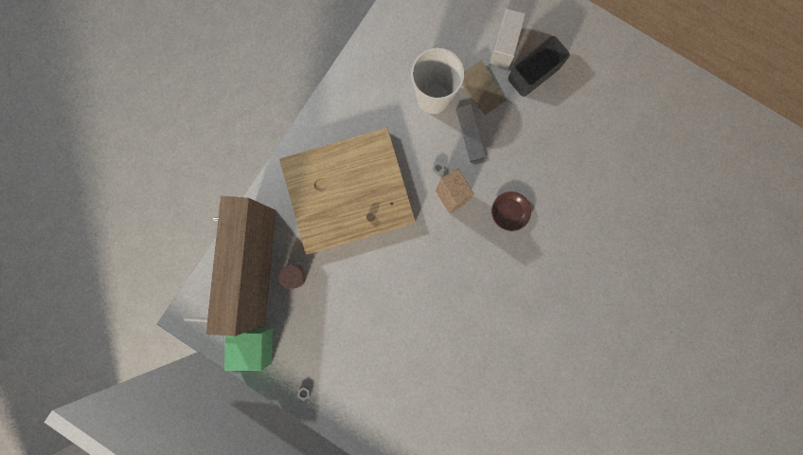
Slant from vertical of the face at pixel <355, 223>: 90 degrees
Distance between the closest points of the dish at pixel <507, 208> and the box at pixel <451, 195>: 0.05 metres
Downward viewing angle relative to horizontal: 85 degrees
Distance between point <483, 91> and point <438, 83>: 0.08 metres
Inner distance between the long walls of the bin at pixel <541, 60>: 0.04 metres
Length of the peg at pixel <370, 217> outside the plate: 0.01 metres
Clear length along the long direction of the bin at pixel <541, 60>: 0.09 metres
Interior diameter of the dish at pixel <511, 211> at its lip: 0.07 metres
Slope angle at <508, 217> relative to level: 0 degrees
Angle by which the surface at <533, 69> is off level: 0 degrees
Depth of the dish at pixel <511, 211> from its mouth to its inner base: 0.01 metres
